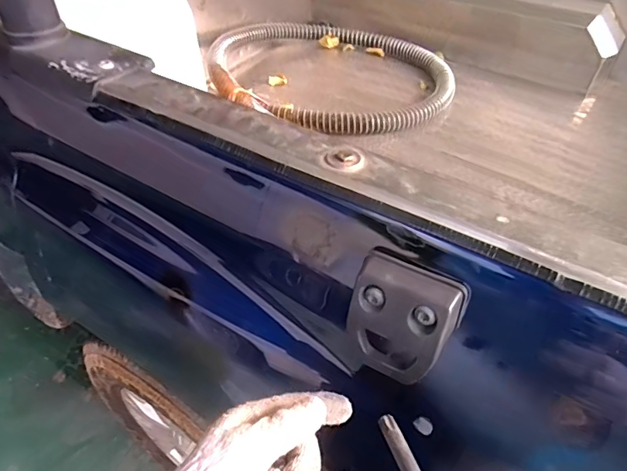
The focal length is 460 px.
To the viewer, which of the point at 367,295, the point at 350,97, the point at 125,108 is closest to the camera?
the point at 367,295

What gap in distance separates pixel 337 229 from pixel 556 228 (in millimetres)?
161

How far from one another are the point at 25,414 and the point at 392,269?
158.8 centimetres

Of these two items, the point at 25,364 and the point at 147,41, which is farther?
the point at 25,364

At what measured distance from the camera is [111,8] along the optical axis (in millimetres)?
1010

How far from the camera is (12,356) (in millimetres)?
1629

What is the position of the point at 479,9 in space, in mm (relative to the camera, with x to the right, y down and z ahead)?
(545, -741, 1501)

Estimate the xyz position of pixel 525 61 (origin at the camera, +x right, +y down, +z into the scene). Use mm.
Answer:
(669, -549, 1446)

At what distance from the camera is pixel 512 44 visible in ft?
4.82

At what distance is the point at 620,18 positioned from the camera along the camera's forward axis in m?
1.36

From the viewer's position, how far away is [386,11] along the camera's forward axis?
5.274 feet

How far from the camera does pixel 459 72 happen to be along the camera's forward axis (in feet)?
4.91

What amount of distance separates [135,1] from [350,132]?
1.915 feet

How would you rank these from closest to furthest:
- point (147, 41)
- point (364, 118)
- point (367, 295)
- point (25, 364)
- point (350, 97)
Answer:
point (367, 295), point (147, 41), point (364, 118), point (350, 97), point (25, 364)

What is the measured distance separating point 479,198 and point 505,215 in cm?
2.5

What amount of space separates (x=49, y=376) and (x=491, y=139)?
163.6cm

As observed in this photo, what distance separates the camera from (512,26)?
1464mm

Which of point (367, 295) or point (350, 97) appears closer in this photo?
point (367, 295)

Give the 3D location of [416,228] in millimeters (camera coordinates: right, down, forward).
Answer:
(76, -5, 338)

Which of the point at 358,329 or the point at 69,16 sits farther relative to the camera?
the point at 69,16

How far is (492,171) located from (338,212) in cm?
91.4

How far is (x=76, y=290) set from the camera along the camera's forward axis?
1239mm

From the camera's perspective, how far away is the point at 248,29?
1561 millimetres
